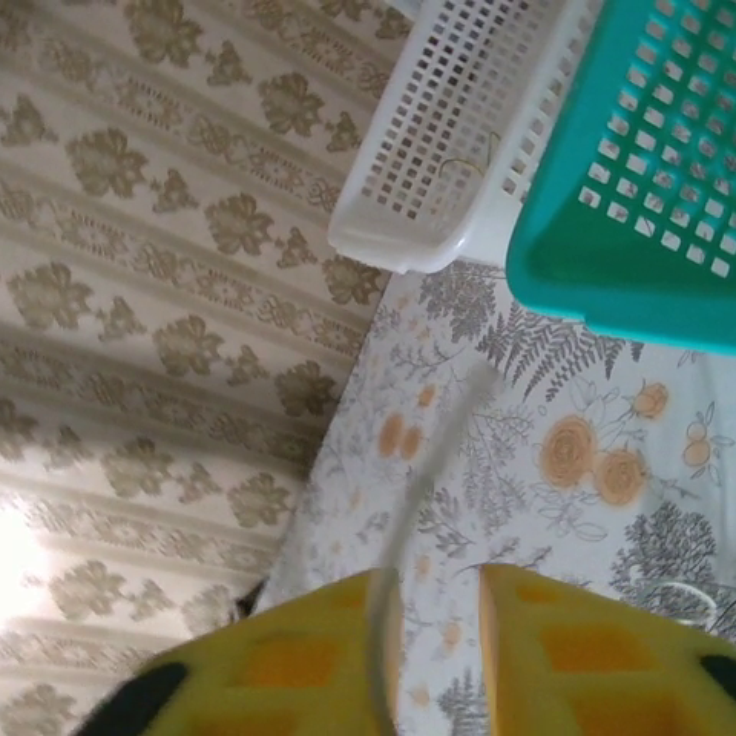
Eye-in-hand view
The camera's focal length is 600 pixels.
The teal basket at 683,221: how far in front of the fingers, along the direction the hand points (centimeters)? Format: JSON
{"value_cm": 18.3}
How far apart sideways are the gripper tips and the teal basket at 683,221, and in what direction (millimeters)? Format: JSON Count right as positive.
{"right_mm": 105}
